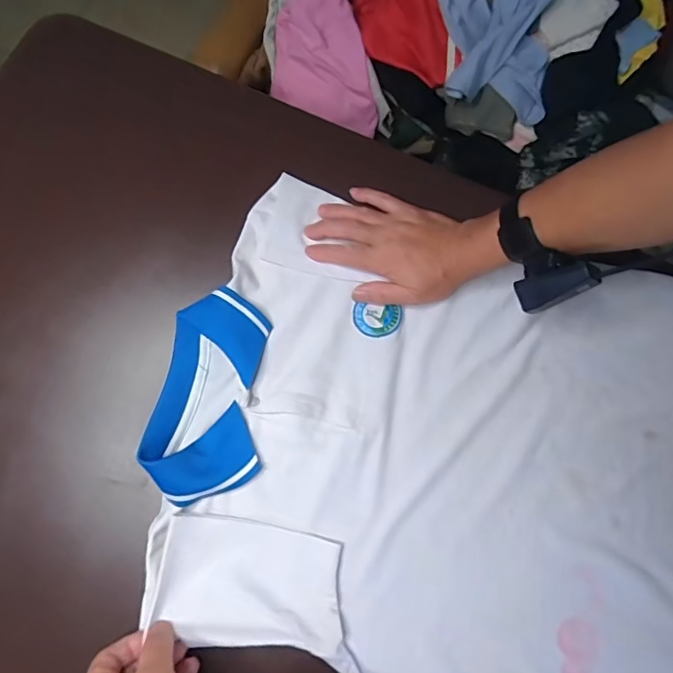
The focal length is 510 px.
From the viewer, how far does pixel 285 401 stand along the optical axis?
52.3 cm

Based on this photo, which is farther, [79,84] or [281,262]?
[79,84]

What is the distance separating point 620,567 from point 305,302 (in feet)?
1.332

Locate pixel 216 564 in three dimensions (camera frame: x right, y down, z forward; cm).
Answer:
(-11.4, 21.5, 50.2)

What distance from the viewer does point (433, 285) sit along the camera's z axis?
0.512m

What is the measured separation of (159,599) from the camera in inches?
19.25

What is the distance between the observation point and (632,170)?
0.358m

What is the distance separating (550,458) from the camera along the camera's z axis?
511 millimetres

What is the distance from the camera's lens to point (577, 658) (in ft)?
1.612

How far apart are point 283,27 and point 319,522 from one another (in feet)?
2.331

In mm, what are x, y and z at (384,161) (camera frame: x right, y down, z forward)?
(58, -210, 587)

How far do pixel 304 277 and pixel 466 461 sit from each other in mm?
255

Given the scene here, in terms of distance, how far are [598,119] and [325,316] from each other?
1.642 feet

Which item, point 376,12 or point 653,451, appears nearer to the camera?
point 653,451

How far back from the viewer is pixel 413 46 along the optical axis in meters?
0.747

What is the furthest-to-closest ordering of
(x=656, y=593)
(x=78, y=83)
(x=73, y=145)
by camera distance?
(x=73, y=145), (x=78, y=83), (x=656, y=593)

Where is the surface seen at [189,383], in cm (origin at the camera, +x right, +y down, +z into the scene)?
(-15.2, 4.7, 53.3)

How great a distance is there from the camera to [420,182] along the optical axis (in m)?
0.586

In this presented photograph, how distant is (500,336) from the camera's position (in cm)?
53.5

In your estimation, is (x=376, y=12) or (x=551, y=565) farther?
(x=376, y=12)

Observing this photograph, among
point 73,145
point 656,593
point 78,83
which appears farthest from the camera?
point 73,145

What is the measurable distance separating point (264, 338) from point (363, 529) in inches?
8.38

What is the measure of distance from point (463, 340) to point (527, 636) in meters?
0.284
